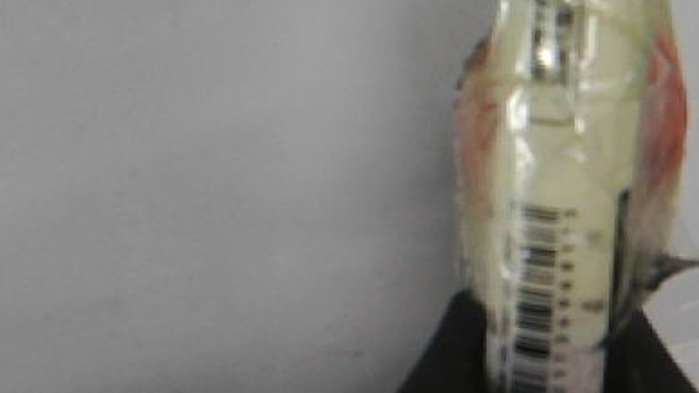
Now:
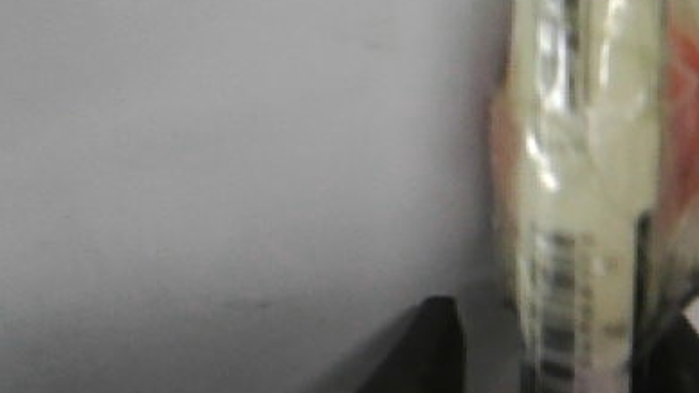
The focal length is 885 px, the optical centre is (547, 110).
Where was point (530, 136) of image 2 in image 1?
moved
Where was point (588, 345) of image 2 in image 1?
moved
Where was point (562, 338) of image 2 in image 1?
moved
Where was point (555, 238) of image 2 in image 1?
moved
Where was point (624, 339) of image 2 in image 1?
moved
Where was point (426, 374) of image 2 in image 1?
on the gripper
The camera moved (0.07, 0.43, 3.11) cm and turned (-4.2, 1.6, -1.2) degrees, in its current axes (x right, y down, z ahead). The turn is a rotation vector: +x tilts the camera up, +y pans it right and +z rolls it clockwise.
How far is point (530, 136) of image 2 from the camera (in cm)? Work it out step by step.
Same point in image 1: it moved, so can't triangulate
Estimated depth ≈ 8.5 cm
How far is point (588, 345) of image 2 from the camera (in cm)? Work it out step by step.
Same point in image 1: it moved, so can't triangulate
Estimated depth ≈ 8.9 cm
